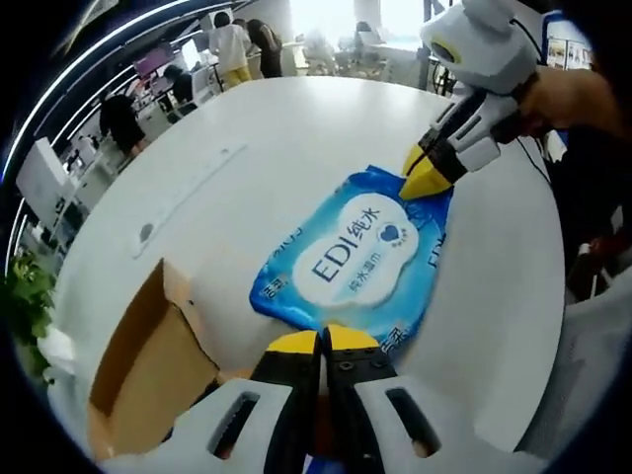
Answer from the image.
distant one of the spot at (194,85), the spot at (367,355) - the spot at (194,85)
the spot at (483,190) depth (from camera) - 21.9 cm
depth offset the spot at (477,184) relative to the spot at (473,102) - 11.5 cm
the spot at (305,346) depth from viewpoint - 8.7 cm
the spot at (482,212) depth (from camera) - 20.0 cm
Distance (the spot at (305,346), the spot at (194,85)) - 276.9 cm
